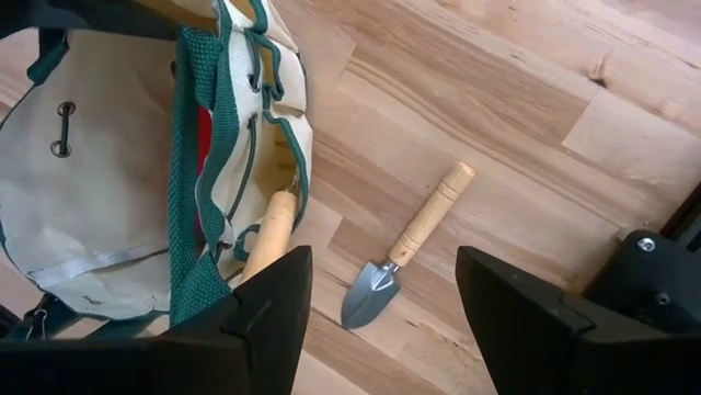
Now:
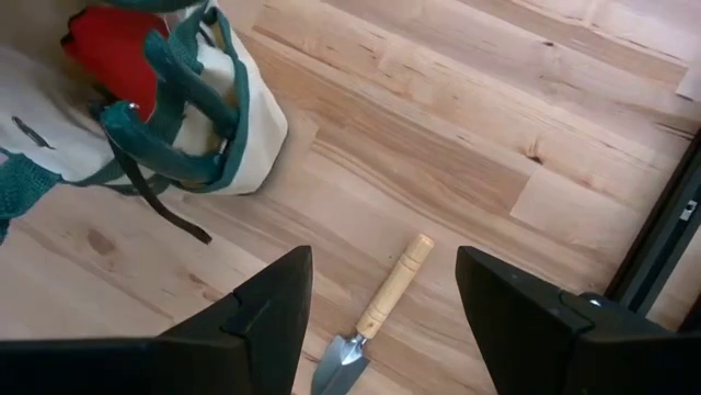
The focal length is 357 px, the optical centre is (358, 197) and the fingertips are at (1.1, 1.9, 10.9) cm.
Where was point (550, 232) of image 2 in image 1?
[606, 165]
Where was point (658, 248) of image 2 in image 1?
out of view
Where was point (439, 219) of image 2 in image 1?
[483, 148]
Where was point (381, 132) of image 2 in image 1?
[424, 49]
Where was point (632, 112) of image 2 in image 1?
out of view
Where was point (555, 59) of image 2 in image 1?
out of view
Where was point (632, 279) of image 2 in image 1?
[695, 218]
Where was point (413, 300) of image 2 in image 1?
[447, 231]
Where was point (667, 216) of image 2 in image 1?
out of view
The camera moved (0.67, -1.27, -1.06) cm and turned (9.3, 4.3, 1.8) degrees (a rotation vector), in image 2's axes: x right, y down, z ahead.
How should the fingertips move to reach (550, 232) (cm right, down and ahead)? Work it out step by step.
Match in image 1: (606, 165)
Lens distortion: small
With the camera's turn undone = (606, 165) rotated by (-9.3, -4.3, -1.8) degrees = (567, 216)
Shift in x = 567 − 550 = 17 px
Pixels from centre = 567 − 358 = 209 px
Depth = (focal length × move right − pixels from centre × move ahead) ÷ shift = (357 × 0.67 − 209 × (-1.06)) ÷ 17 = (239.19 − (-221.54)) ÷ 17 = 460.73 ÷ 17 = 27.1 cm
Right of the camera = (x − centre x) × depth ÷ focal length = (550 − 358) × 27.1 ÷ 357 = 14.6 cm
Down from the camera = (y − centre y) × depth ÷ focal length = (232 − 197) × 27.1 ÷ 357 = 2.7 cm
From the fingertips = (right, down, depth) − fingertips = (14.6, 2.7, 27.1) − (1.1, 1.9, 10.9) = (13.5, 0.8, 16.2) cm
Would the fingertips close on that exact spot? no
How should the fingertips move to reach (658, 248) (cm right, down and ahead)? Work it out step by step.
Match in image 1: out of view, so can't triangulate
Depth ≈ 24.2 cm
Right of the camera ≈ 20.6 cm
Down from the camera ≈ 3.5 cm
From the fingertips = (right, down, depth) − fingertips = (20.6, 3.5, 24.2) − (1.1, 1.9, 10.9) = (19.5, 1.6, 13.3) cm
Would the fingertips close on that exact spot? no
